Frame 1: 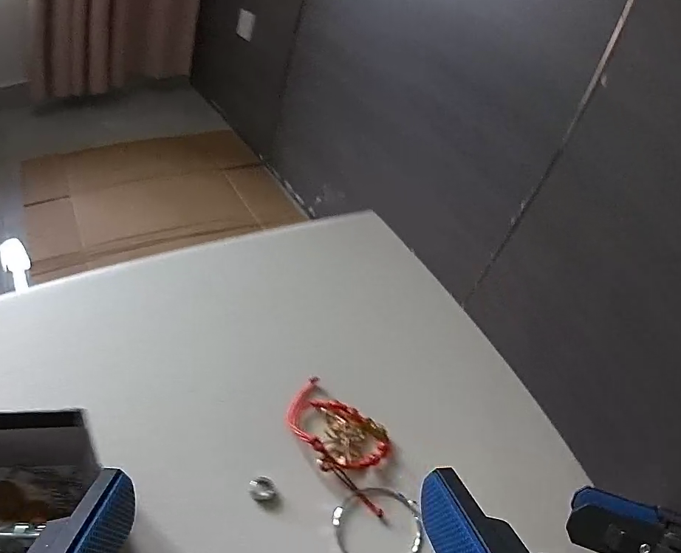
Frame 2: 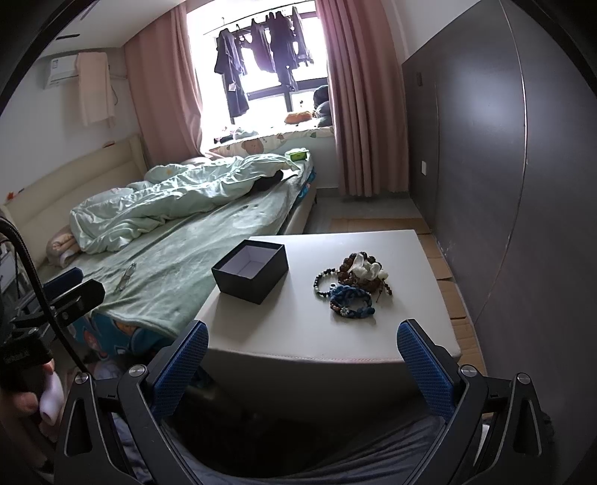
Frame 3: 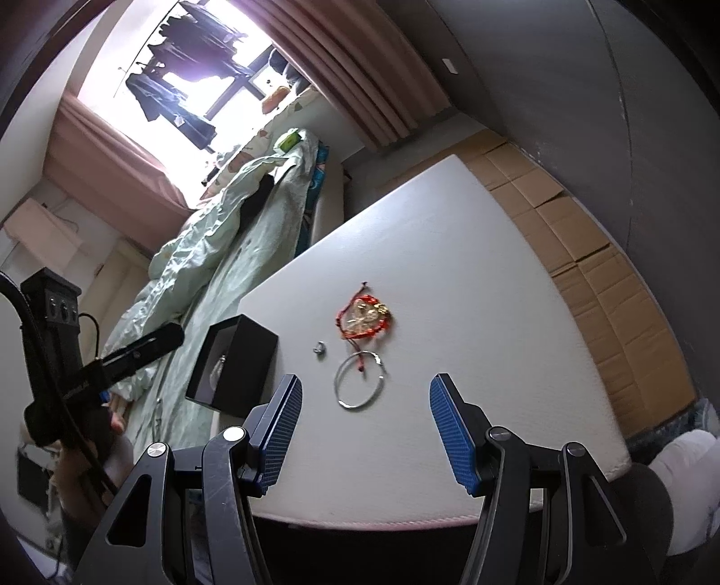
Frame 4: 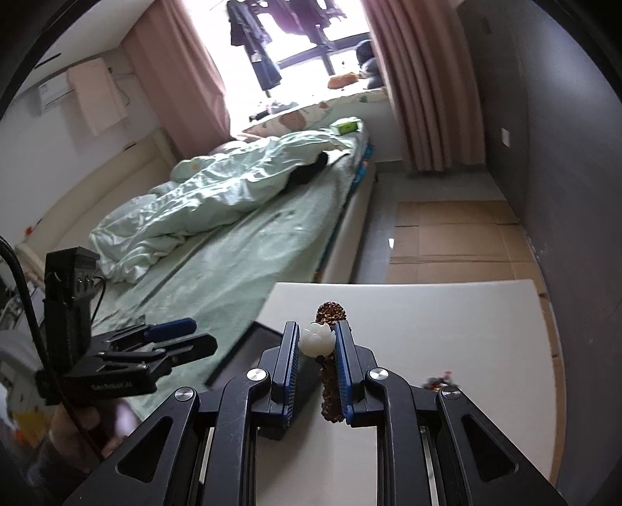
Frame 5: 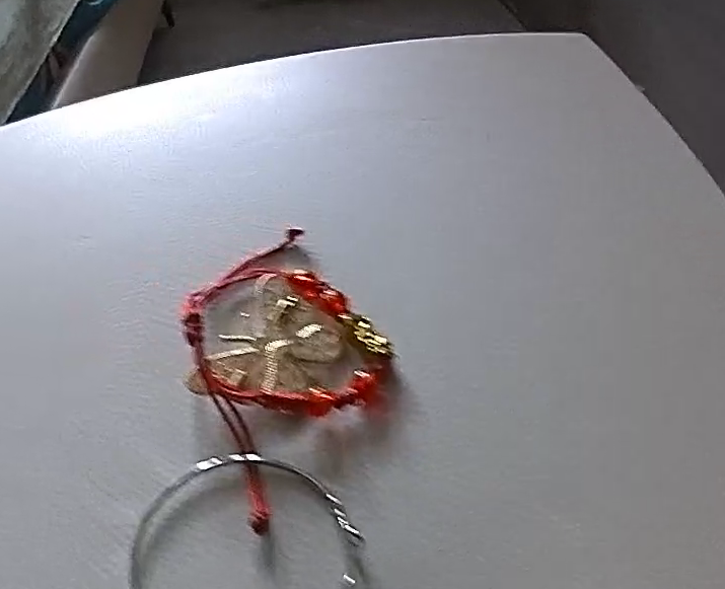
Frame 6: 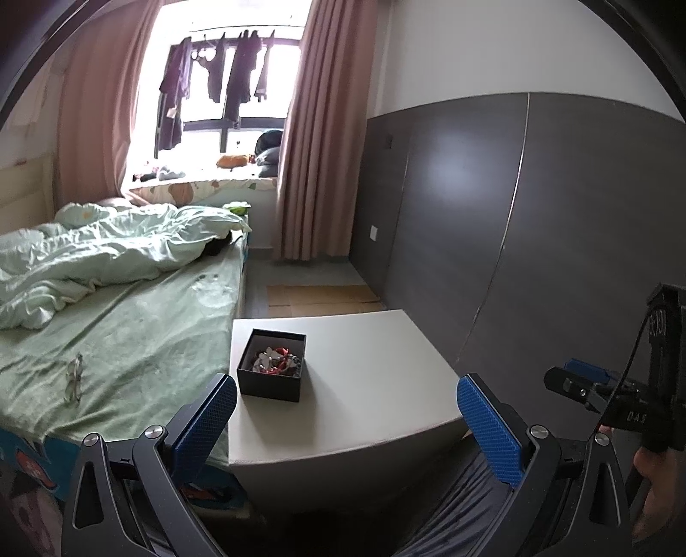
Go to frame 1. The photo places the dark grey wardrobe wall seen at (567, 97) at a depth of 56.6 centimeters.
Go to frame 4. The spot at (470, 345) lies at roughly 23.1 centimeters from the camera.
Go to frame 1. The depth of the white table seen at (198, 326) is 28.5 centimeters.
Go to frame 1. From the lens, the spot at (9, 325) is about 23.8 centimeters away.
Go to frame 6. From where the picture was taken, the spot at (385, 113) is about 146.2 centimeters away.
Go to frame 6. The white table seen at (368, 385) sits 46.4 centimeters from the camera.
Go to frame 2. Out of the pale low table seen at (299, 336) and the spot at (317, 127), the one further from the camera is the spot at (317, 127).
